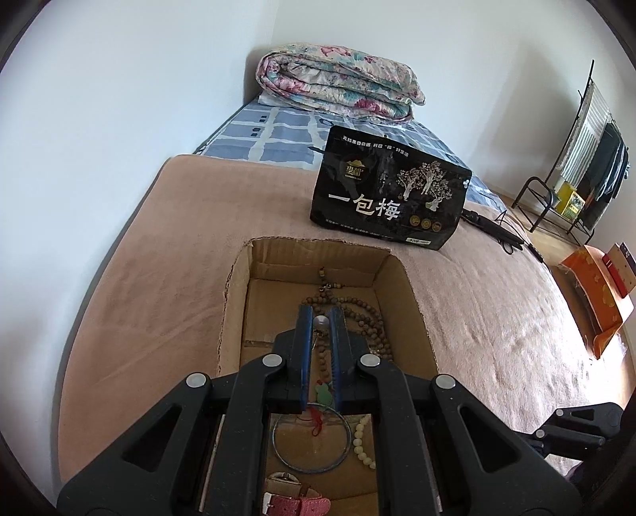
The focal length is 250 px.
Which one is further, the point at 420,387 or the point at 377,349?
the point at 377,349

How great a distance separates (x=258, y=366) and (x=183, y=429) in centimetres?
3.6

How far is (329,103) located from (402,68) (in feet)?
1.22

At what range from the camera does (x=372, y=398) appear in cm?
6.6

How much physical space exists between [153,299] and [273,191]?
10.51 inches

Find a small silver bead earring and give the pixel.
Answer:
(320, 322)

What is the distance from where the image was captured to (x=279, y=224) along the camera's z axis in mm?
360

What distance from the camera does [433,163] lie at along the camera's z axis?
12.40 inches

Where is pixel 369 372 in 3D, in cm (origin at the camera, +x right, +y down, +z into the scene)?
(1.7, 4.1, 7.3)

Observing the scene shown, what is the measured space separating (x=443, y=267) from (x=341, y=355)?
1.146 feet

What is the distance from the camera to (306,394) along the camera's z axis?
0.235 ft

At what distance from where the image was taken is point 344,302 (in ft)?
0.92

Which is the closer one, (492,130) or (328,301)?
(328,301)

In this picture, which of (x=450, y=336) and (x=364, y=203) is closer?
(x=450, y=336)

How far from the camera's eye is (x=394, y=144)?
309mm

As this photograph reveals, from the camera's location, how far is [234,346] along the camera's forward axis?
196 mm

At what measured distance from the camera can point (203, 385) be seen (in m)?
0.06

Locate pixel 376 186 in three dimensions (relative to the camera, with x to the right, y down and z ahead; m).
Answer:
(0.082, -0.091, 0.337)
